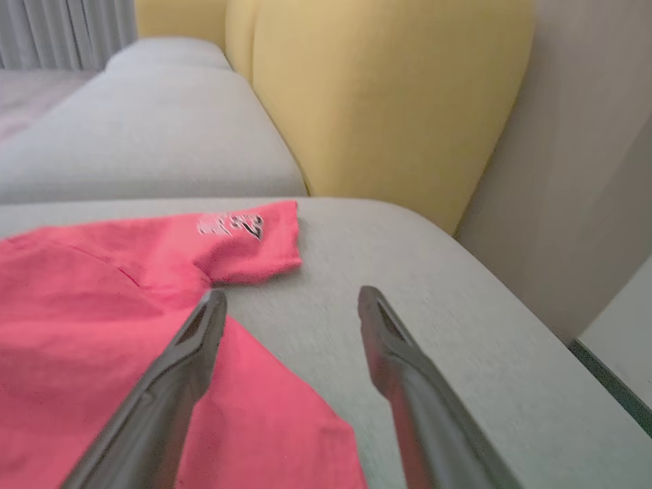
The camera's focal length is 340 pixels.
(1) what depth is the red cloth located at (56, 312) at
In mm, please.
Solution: 172
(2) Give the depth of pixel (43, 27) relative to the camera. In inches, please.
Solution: 100.5
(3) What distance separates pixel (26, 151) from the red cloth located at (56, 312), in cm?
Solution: 51.5
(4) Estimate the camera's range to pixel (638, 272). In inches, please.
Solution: 27.0
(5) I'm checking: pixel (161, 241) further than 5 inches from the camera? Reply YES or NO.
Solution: YES
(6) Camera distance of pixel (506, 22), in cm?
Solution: 52.6
